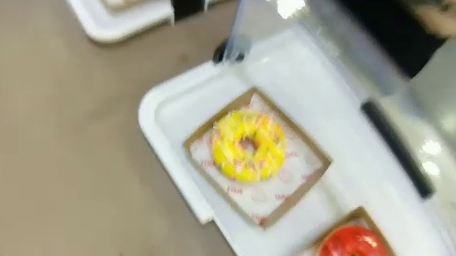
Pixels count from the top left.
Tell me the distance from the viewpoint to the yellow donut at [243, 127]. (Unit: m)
From where the picture was taken, the yellow donut at [243, 127] is about 0.411 m away.
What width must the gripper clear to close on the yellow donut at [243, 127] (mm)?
Side to side, the width of the yellow donut at [243, 127] is about 92 mm.
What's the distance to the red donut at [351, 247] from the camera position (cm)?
From where the picture was taken, the red donut at [351, 247] is about 38.0 cm away.
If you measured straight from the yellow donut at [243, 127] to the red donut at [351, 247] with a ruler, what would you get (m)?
Measured point to point, the yellow donut at [243, 127] and the red donut at [351, 247] are 0.196 m apart.
